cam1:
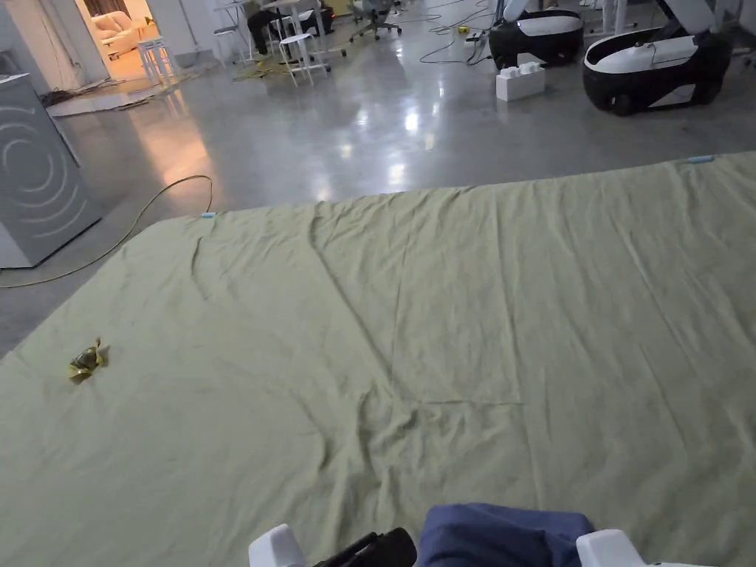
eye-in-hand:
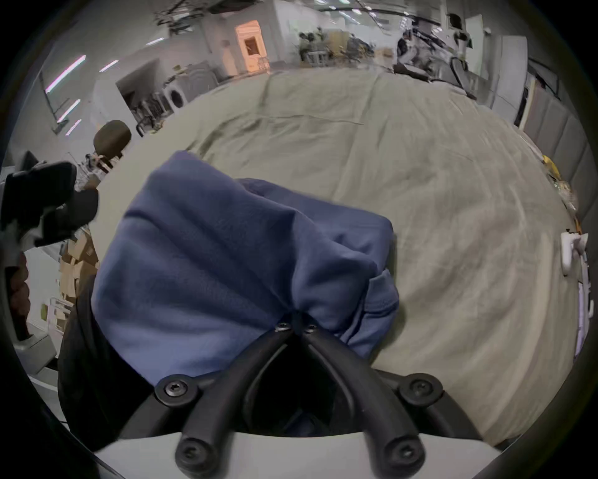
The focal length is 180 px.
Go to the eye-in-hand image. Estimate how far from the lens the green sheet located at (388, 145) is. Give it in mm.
164 mm, roughly.

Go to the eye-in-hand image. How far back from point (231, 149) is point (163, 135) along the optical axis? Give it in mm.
Point (163, 135) is 140 mm farther back.

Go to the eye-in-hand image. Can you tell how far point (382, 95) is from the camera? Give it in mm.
Somewhere near 253 mm.

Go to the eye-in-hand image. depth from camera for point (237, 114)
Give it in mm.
Roughly 267 mm.

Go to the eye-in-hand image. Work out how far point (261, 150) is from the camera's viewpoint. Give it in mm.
188 mm or so.

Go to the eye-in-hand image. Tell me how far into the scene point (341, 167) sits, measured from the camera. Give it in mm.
The depth is 155 mm.

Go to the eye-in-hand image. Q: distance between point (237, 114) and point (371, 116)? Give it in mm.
It comes to 237 mm.

